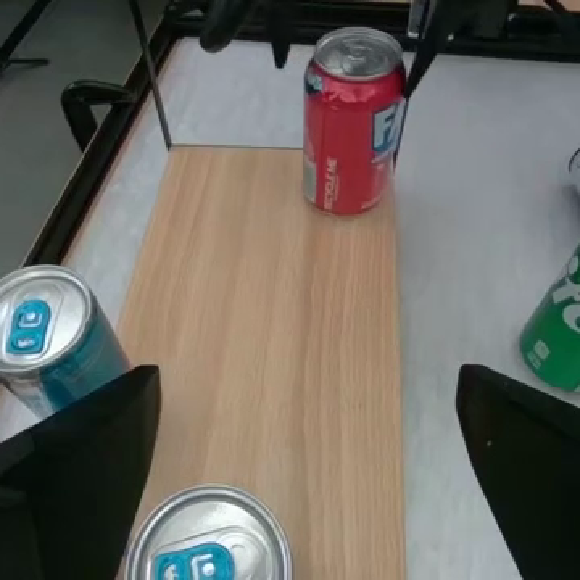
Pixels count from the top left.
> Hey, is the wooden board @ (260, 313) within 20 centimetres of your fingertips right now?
No
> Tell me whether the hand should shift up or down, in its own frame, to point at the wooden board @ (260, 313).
Down
